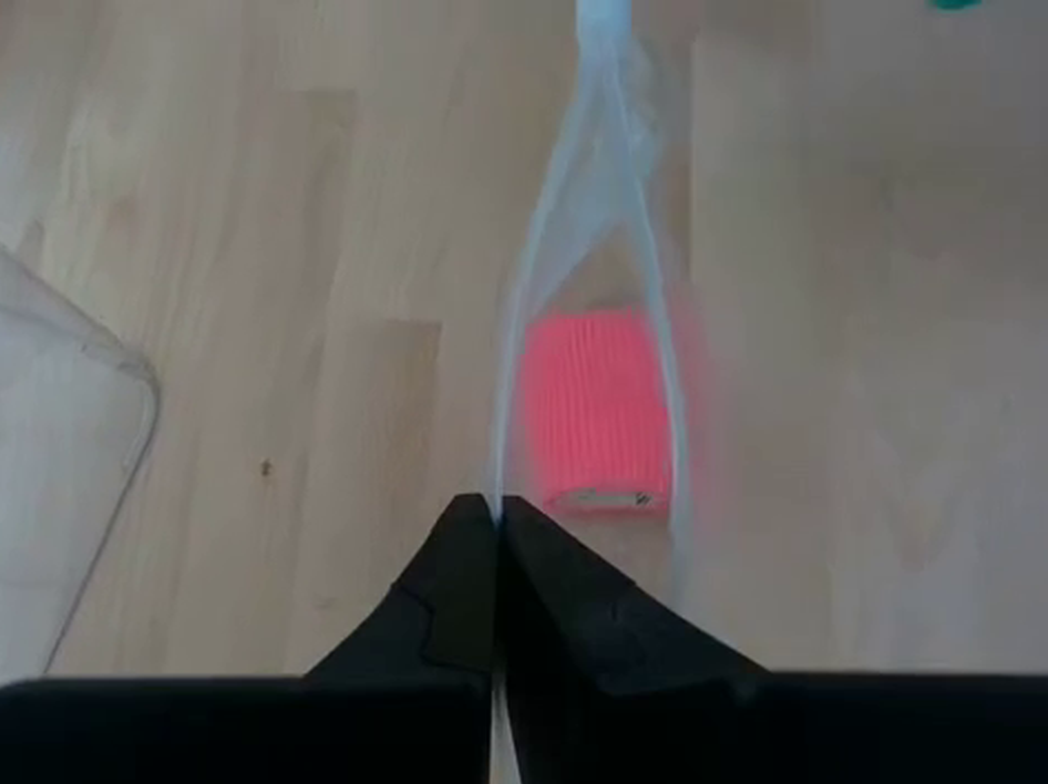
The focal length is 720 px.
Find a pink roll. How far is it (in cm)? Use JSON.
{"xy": [599, 410], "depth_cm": 23.9}
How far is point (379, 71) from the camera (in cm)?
29.4
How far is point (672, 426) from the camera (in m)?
0.241
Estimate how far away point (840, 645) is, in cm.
21.8
